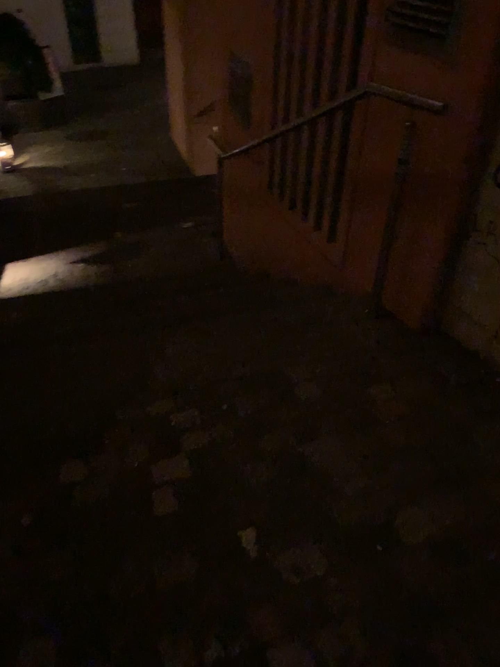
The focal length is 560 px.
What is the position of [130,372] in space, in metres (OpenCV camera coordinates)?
(-0.43, 0.17, 2.03)

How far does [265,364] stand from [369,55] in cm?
122

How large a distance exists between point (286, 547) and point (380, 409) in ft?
2.03

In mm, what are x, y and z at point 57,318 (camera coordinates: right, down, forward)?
(-970, -43, 2811)

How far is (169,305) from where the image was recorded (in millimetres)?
2686

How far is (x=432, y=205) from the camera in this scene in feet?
6.44

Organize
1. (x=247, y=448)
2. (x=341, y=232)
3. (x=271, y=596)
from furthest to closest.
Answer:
1. (x=341, y=232)
2. (x=247, y=448)
3. (x=271, y=596)

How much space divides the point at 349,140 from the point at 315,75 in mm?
391

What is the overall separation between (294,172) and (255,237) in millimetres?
667

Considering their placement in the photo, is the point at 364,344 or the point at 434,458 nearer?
the point at 434,458

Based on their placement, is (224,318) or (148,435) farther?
(224,318)

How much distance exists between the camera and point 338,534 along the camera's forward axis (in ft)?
4.69

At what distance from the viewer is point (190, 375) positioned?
2006 millimetres

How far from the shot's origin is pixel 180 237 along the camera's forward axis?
4.54 meters

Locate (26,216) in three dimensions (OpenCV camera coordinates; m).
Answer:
(-1.94, -0.96, 4.82)

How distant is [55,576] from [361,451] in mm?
906

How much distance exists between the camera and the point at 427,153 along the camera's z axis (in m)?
1.88

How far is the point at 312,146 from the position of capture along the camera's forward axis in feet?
8.34

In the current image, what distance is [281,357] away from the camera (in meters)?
2.09

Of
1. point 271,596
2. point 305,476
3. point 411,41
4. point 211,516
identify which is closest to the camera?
point 271,596

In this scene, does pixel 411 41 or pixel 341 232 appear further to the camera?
pixel 341 232

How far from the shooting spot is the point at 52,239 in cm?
451

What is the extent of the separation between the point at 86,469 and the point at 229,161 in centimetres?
221
